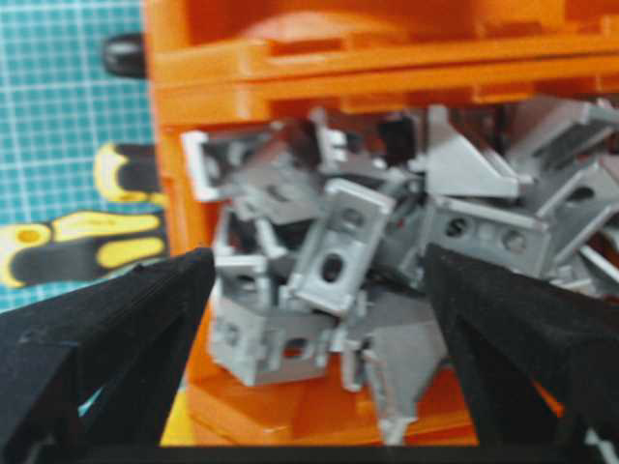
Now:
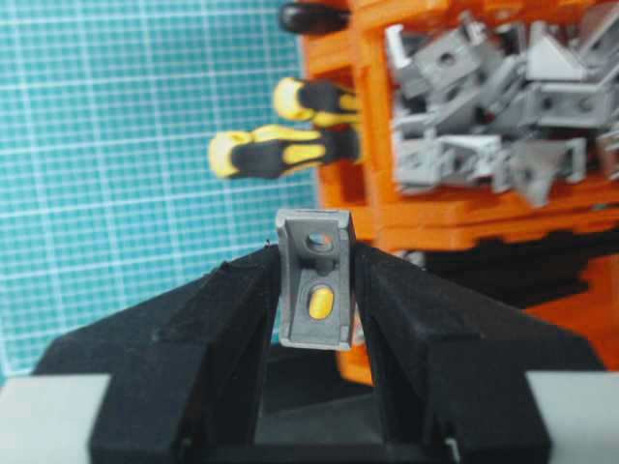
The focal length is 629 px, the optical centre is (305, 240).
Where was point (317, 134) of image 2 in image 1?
[154, 222]
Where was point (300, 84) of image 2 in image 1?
[123, 159]
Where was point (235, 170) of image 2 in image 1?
[20, 283]
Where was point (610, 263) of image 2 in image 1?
hidden
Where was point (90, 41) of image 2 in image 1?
out of view
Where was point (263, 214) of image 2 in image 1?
hidden
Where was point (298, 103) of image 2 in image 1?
[120, 185]
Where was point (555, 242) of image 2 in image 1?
hidden
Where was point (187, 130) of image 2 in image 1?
[54, 153]
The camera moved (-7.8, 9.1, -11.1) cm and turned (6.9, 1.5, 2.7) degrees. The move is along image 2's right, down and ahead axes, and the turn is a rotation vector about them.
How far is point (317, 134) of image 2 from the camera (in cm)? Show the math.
In image 1: (154, 222)
Lens distortion: small
With the camera's turn undone = (154, 222) rotated by (-6.9, -1.5, -2.7) degrees = (137, 306)
Shift in x = 137 - 317 = -180 px
Pixels from centre = 137 - 305 = -168 px
Depth = (focal length * move right - pixels from centre * move ahead) / shift = (629 * (-7.8) - (-168) * (-11.1)) / (-180) = (-4906.2 - 1864.8) / (-180) = -6771 / (-180) = 37.6 cm
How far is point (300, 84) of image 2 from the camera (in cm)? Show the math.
In image 1: (123, 159)
Lens distortion: small
With the camera's turn undone = (123, 159) rotated by (-6.9, -1.5, -2.7) degrees = (105, 244)
Shift in x = 105 - 300 = -195 px
Pixels from centre = 105 - 305 = -200 px
Depth = (focal length * move right - pixels from centre * move ahead) / shift = (629 * (-7.8) - (-200) * (-11.1)) / (-195) = (-4906.2 - 2220) / (-195) = -7126.2 / (-195) = 36.5 cm
